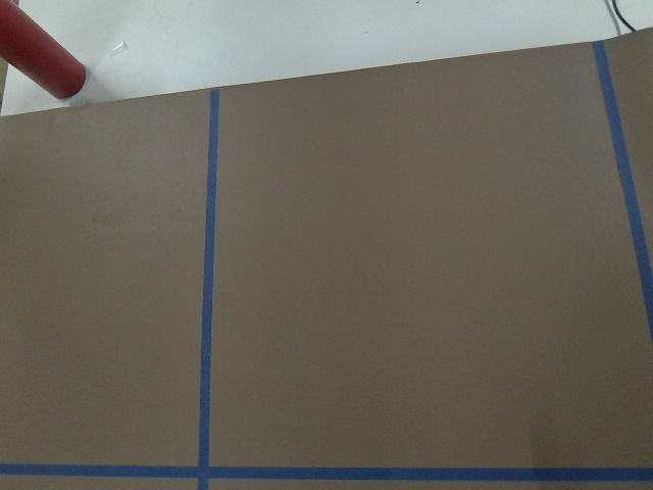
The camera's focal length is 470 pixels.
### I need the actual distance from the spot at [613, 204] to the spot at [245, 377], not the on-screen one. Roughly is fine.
Approx. 0.38 m

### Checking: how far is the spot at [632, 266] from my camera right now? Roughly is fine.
Approx. 0.41 m

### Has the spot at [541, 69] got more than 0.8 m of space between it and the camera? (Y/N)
N

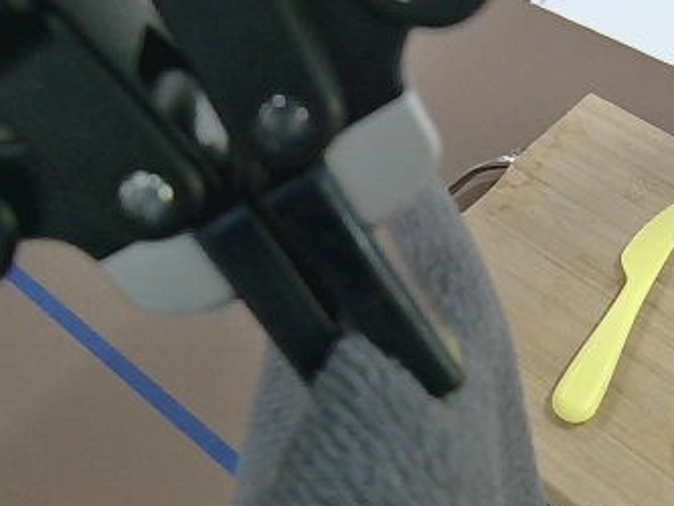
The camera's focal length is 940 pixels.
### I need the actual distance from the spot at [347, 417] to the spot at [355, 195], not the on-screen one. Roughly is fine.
Approx. 0.03 m

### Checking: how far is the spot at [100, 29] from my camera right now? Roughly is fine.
Approx. 0.10 m

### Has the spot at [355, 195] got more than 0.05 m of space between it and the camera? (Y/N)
Y

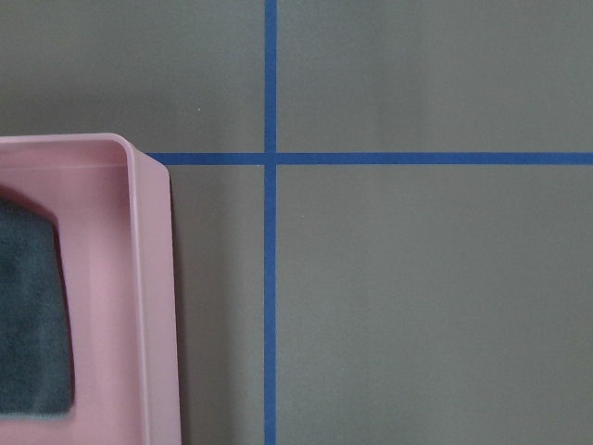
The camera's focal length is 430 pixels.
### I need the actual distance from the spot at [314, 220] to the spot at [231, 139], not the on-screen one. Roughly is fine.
Approx. 0.10 m

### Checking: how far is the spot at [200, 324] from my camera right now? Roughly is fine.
Approx. 0.37 m

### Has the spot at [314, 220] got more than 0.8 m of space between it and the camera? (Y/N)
N

